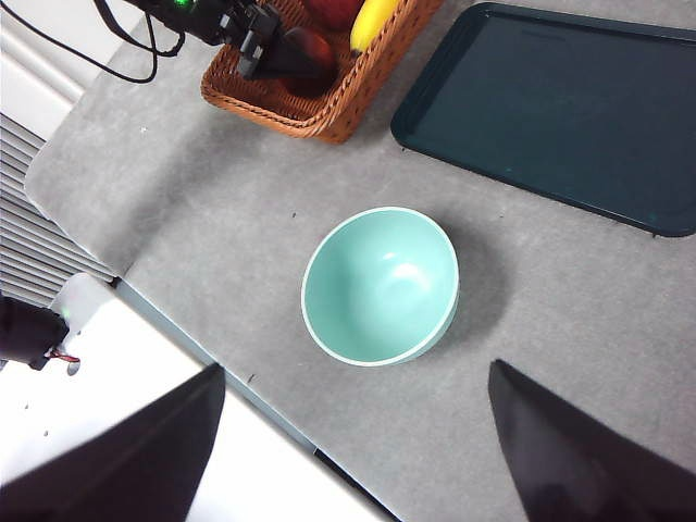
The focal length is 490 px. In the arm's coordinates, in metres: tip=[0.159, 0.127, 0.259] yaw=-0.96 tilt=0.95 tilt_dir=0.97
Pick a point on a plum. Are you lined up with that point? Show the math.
Plum: pixel (308, 52)
Where the gripper would land, going straight down: (523, 468)
Offset right in the image ≈ -0.133 m
Offset up in the image ≈ 0.366 m
Image right, in the arm's axes = (cos(yaw), sin(yaw)) = (cos(-0.96), sin(-0.96)) = (0.574, -0.819)
Image up, in the arm's axes = (-sin(yaw), cos(yaw)) = (0.819, 0.574)
Move = offset right * image right + offset up * image up = -0.133 * (0.574, -0.819) + 0.366 * (0.819, 0.574) = (0.223, 0.319) m
New position = tip + move = (0.159, 0.127) + (0.223, 0.319) = (0.382, 0.446) m
Distance to move = sqrt(0.223^2 + 0.319^2) = 0.389 m
Lined up (within 0.02 m)? 0.389 >= 0.02, so no
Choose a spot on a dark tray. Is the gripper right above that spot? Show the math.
Dark tray: pixel (543, 108)
Where the gripper would land, going straight down: (523, 468)
Offset right in the image ≈ 0.059 m
Offset up in the image ≈ 0.270 m
Image right, in the arm's axes = (cos(yaw), sin(yaw)) = (cos(-0.96), sin(-0.96)) = (0.574, -0.819)
Image up, in the arm's axes = (-sin(yaw), cos(yaw)) = (0.819, 0.574)
Move = offset right * image right + offset up * image up = 0.059 * (0.574, -0.819) + 0.270 * (0.819, 0.574) = (0.255, 0.107) m
New position = tip + move = (0.159, 0.127) + (0.255, 0.107) = (0.414, 0.234) m
Distance to move = sqrt(0.255^2 + 0.107^2) = 0.277 m
Lined up (within 0.02 m)? 0.277 >= 0.02, so no
